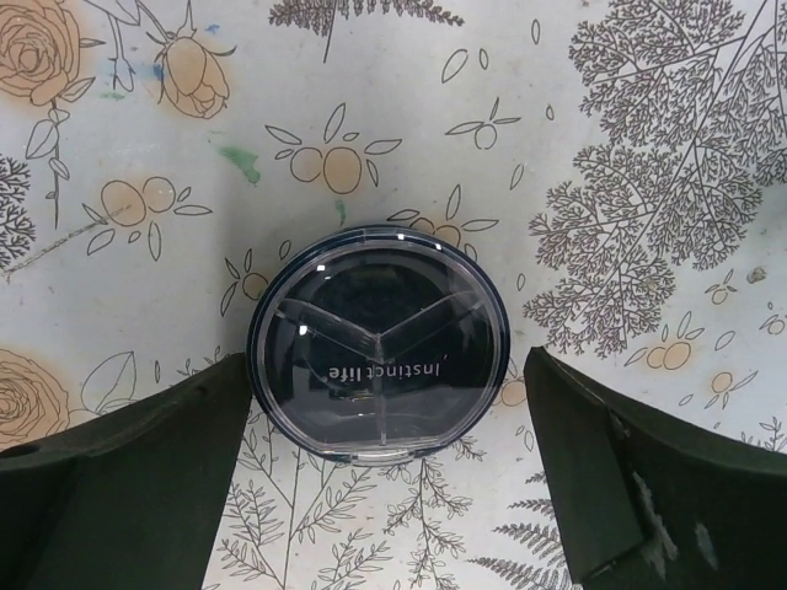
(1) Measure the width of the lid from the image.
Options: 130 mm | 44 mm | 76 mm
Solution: 76 mm
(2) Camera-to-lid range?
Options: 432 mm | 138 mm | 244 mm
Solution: 138 mm
